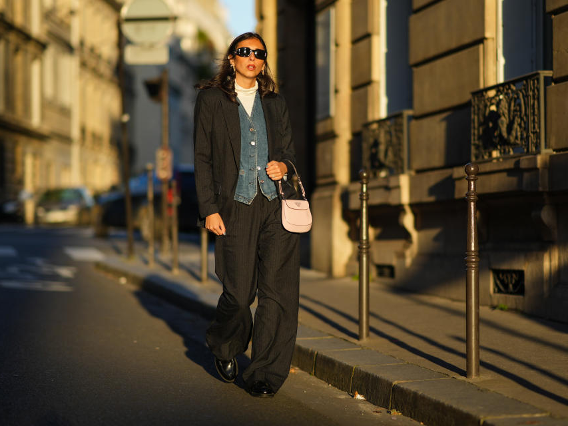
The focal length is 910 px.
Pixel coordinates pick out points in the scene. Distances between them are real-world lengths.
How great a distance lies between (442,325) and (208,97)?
2.98 m

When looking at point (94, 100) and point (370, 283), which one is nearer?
point (370, 283)

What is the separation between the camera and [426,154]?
31.3 ft

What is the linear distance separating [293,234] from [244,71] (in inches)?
37.6

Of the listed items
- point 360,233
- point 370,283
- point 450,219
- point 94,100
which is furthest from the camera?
point 94,100

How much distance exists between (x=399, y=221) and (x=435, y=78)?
1625 millimetres

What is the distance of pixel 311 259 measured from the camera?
1235 centimetres

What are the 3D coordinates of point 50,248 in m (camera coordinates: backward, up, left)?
(-18.37, -0.72, 4.72)

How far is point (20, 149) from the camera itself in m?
44.4

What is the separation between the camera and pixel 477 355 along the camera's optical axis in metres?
4.88

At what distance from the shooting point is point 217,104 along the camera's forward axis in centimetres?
508

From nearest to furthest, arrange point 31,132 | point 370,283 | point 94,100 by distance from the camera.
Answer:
point 370,283 < point 31,132 < point 94,100

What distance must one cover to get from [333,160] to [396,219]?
1.66 meters

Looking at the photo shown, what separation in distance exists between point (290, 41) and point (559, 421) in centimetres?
1087

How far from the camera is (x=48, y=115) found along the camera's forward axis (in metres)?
48.4

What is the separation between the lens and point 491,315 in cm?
755

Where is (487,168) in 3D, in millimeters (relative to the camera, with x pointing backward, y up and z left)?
(-7882, 383, -1761)

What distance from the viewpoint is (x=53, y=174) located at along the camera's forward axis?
160ft

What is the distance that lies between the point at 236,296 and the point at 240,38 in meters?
1.45

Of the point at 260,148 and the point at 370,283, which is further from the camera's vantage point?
the point at 370,283

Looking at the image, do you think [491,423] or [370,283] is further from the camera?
[370,283]

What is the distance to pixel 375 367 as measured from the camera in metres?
5.24

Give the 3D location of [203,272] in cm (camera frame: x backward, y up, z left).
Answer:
(-1059, -69, 94)
